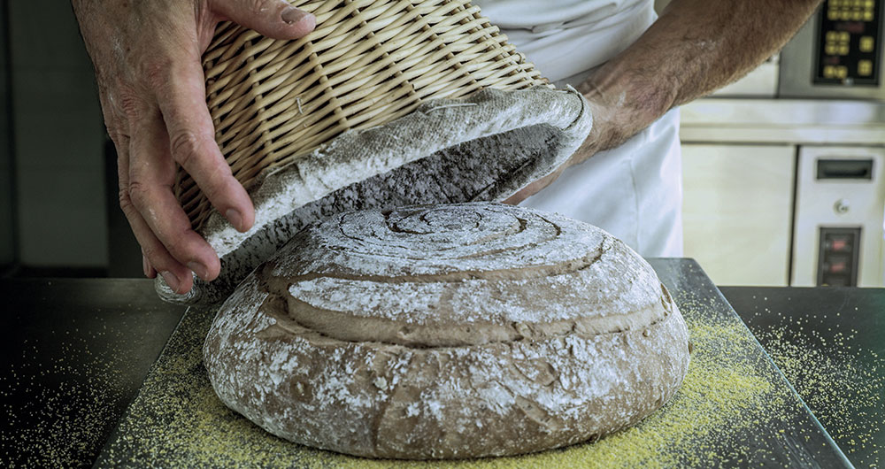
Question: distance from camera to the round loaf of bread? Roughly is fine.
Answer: The camera is 740 mm from the round loaf of bread.

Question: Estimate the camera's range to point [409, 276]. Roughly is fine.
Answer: That's 771 mm.

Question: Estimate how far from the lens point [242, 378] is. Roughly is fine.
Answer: I'd say 770 mm.

